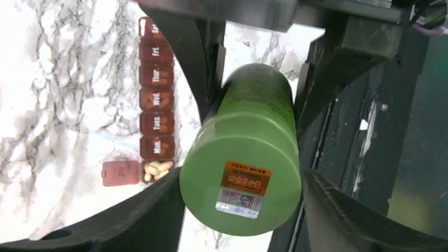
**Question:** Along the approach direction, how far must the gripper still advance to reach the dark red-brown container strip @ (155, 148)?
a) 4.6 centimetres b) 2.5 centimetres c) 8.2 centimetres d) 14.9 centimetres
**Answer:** d) 14.9 centimetres

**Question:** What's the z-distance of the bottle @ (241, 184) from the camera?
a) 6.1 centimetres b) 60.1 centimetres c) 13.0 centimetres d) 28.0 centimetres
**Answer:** c) 13.0 centimetres

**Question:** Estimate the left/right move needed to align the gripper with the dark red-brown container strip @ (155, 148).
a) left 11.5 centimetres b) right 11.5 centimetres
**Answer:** a) left 11.5 centimetres

